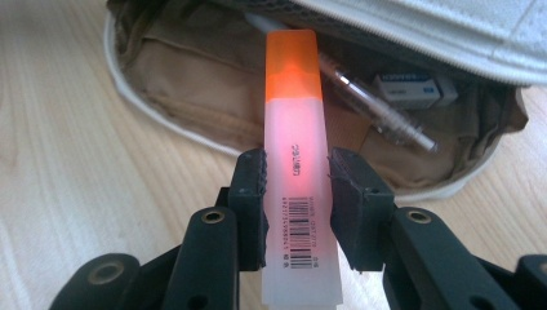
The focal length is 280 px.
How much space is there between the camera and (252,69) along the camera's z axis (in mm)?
162

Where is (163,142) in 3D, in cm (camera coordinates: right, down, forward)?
(-6.1, -0.7, 15.6)

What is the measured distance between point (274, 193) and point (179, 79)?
108 mm

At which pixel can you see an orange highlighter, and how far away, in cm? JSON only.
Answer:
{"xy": [296, 155], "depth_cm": 8.9}

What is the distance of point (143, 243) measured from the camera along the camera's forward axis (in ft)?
0.45

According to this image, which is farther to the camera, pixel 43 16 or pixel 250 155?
pixel 43 16

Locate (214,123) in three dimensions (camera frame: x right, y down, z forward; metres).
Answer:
(-0.031, -0.017, 0.151)

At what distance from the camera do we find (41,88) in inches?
6.58

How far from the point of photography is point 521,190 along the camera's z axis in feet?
0.50

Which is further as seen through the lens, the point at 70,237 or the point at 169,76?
the point at 169,76

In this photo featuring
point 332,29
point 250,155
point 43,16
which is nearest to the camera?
point 250,155

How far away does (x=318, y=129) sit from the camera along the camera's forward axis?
0.09 m

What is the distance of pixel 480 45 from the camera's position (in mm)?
88

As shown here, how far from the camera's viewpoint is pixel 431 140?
0.468ft

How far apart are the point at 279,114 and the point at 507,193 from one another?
142 mm

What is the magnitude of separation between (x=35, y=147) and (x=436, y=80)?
0.22 metres

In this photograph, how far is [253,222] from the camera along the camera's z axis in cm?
6.8

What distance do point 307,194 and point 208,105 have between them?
0.310ft

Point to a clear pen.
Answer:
(379, 110)
